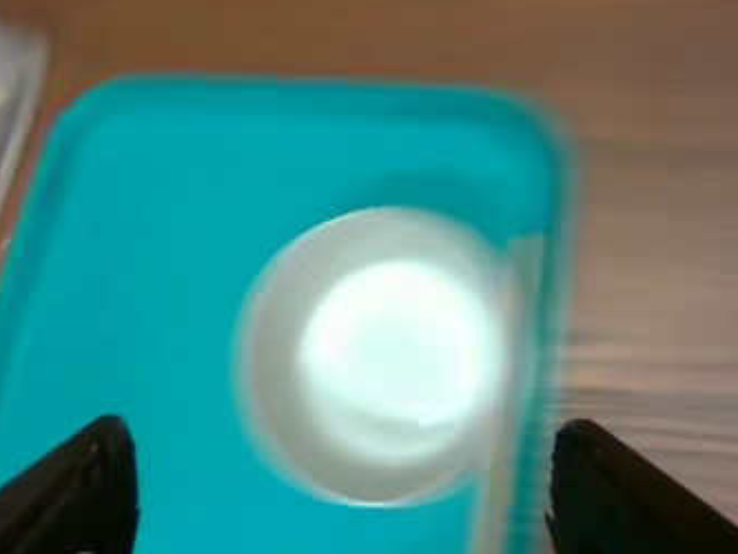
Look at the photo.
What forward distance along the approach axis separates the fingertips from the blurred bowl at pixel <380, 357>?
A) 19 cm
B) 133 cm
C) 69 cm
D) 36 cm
A
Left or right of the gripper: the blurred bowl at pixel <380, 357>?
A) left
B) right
B
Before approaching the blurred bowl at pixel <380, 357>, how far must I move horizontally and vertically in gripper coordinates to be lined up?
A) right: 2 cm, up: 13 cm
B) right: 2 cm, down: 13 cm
B
